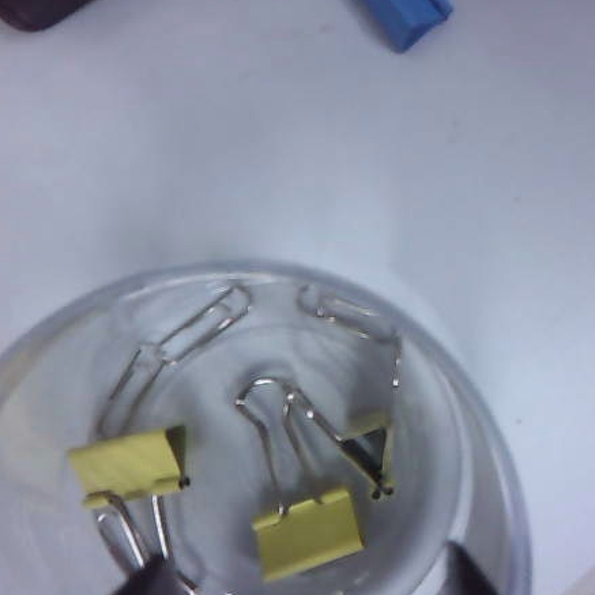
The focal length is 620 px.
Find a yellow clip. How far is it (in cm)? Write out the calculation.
Location: (135, 466)
Opposite edges: (79, 478), (183, 456)
Size in pixels = sqrt((183 - 79)^2 + (478 - 456)^2) = 106 px
Physical size: about 2.5 cm
Distance = focal length * physical size / size in pixels = 620 * 2.5 / 106 = 14.6 cm
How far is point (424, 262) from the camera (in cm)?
16.2
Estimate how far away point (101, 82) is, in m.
0.158
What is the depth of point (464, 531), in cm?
16.4
